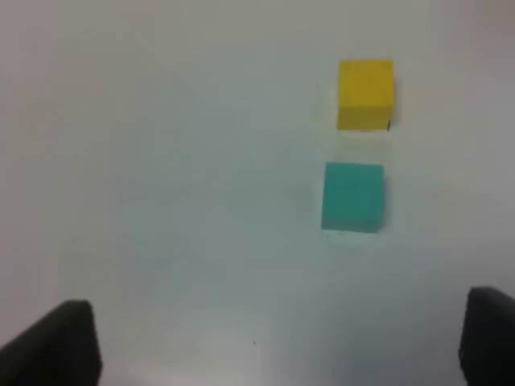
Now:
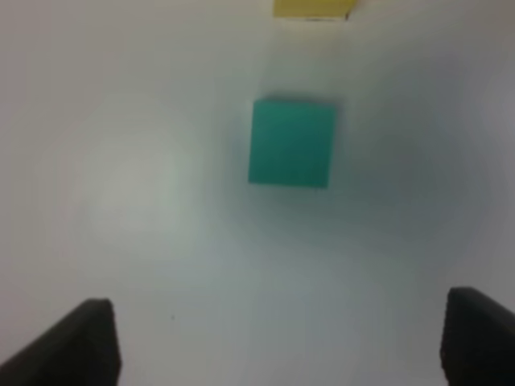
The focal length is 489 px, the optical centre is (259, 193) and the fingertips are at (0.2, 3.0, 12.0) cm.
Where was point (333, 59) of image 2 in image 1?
[380, 152]
